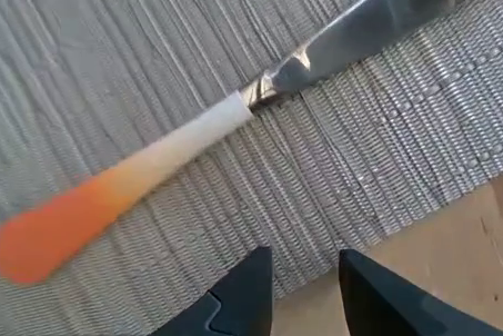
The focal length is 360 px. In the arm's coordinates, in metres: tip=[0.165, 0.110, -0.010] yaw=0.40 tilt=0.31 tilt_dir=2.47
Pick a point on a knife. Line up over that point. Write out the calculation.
Knife: pixel (38, 239)
Spot straight below the gripper: (308, 258)
Gap right in the image ~ -0.093 m
Gap up in the image ~ 0.003 m
Image right, in the arm's axes = (cos(yaw), sin(yaw)) = (cos(0.40), sin(0.40)) = (0.921, 0.389)
Image up, in the arm's axes = (-sin(yaw), cos(yaw)) = (-0.389, 0.921)
Move = gap right * image right + gap up * image up = -0.093 * (0.921, 0.389) + 0.003 * (-0.389, 0.921) = (-0.087, -0.033) m
New position = tip + move = (0.165, 0.110) + (-0.087, -0.033) = (0.078, 0.077) m
Length of the move = sqrt((-0.087)**2 + (-0.033)**2) = 0.093 m
Already lined up (within 0.02 m)? 0.093 >= 0.02, so no
